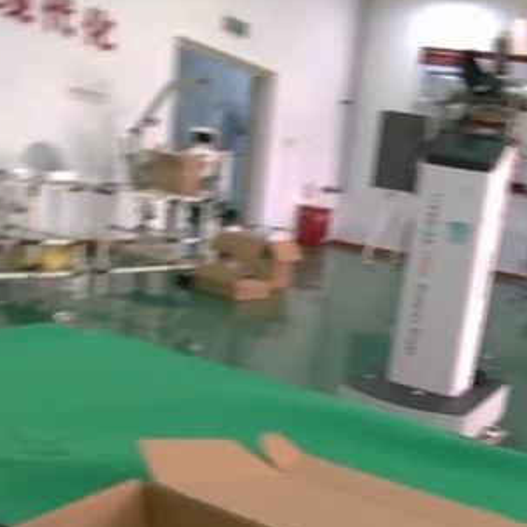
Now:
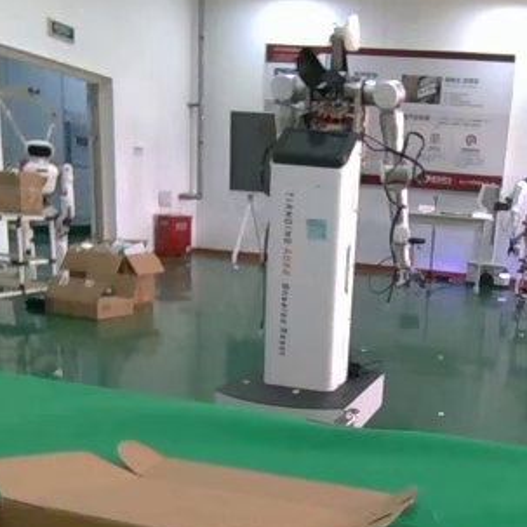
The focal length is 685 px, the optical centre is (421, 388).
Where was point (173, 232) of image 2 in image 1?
[313, 222]
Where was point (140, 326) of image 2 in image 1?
[272, 310]
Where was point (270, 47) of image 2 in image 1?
[425, 50]
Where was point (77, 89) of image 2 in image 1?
[243, 81]
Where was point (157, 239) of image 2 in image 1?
[298, 228]
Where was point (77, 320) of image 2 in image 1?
[217, 299]
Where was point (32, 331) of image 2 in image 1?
[176, 304]
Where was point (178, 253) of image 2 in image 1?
[315, 243]
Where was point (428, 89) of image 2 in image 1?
out of view
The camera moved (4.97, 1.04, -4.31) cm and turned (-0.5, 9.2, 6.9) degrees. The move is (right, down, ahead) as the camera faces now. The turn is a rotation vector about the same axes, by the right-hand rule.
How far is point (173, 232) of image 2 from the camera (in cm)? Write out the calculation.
Match in image 1: (313, 222)
Lens distortion: small
With the camera's turn undone = (313, 222) rotated by (0.5, -9.2, -6.9) degrees = (175, 230)
Parallax in x = 175 − 173 = 2 px, too small to triangulate
Depth by eye ≈ 675.4 cm
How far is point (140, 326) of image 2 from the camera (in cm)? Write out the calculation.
Match in image 1: (272, 310)
Lens distortion: small
With the camera's turn undone = (272, 310) rotated by (0.5, -9.2, -6.9) degrees = (142, 326)
Parallax in x = 142 − 140 = 2 px, too small to triangulate
Depth by eye ≈ 453.9 cm
